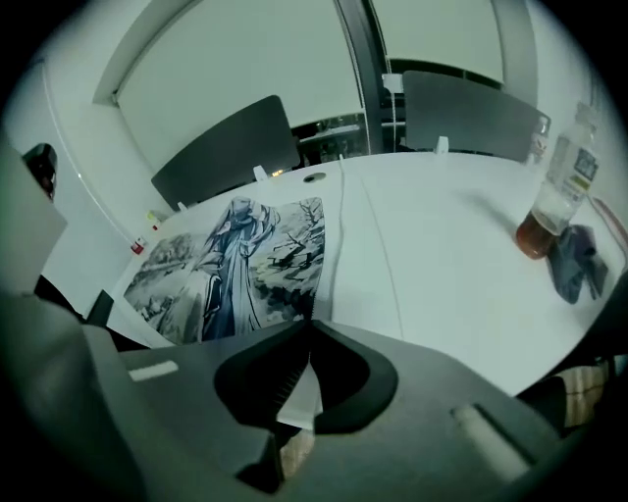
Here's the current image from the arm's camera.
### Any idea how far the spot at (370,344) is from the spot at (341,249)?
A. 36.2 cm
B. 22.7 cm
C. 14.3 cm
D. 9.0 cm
C

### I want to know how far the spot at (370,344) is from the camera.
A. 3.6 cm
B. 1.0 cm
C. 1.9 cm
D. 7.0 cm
D

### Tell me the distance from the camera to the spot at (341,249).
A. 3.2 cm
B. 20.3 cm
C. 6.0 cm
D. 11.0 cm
B

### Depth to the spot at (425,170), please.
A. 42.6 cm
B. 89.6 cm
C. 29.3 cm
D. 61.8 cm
C

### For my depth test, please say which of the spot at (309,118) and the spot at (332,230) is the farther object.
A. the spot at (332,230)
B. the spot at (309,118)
B

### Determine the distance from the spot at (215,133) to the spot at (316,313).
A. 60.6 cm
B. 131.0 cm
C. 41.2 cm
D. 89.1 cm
A

